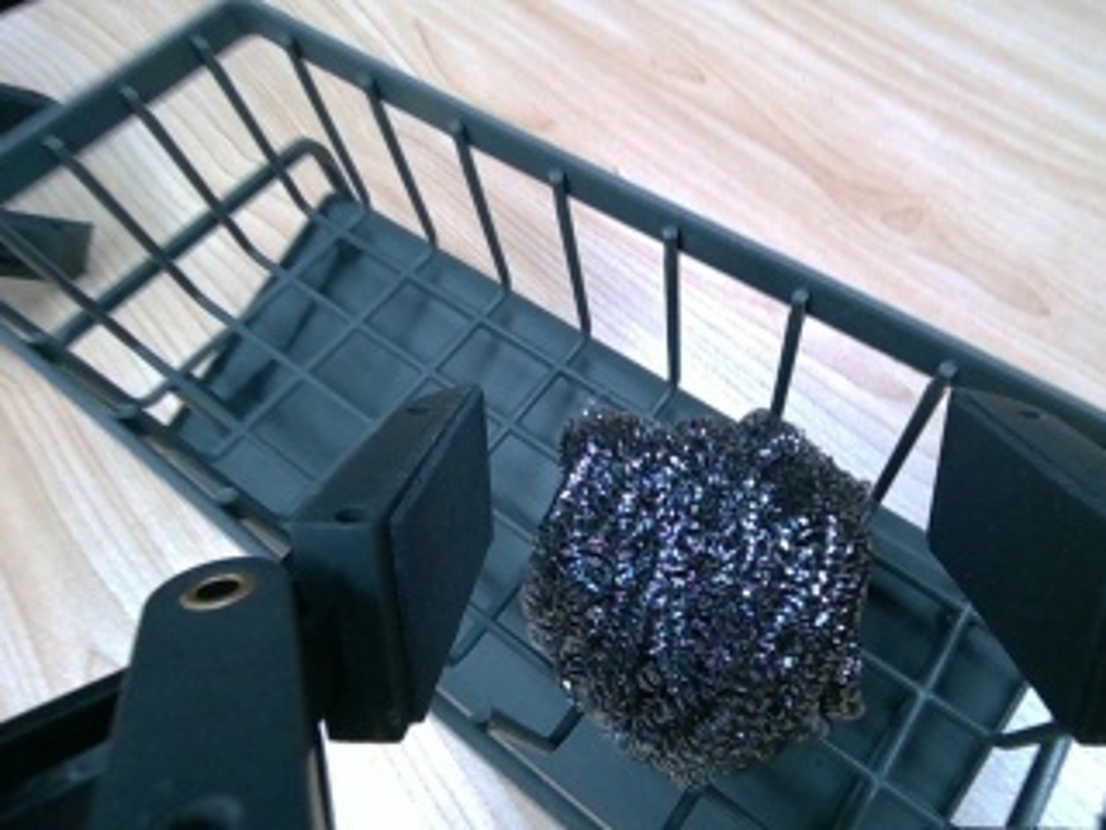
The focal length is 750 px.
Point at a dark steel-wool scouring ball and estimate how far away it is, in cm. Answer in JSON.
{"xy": [699, 558], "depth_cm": 11.4}
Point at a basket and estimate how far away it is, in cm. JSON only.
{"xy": [295, 295], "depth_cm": 22.0}
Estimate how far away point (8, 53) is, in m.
0.337
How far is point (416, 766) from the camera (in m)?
0.188
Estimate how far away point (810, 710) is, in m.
0.115
